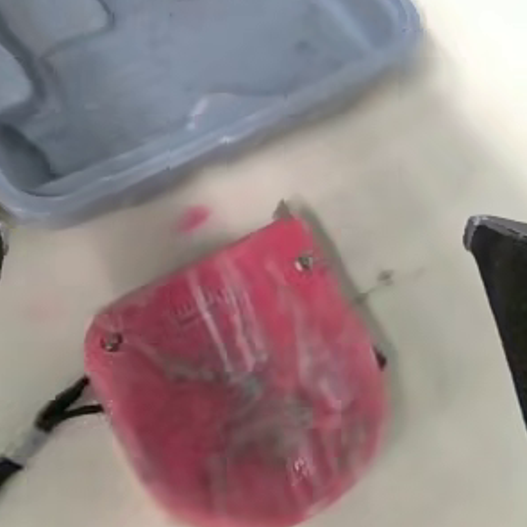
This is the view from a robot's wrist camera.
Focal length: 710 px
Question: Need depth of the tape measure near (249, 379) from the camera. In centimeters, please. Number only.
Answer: 15.0

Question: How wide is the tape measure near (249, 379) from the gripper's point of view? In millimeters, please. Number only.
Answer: 59

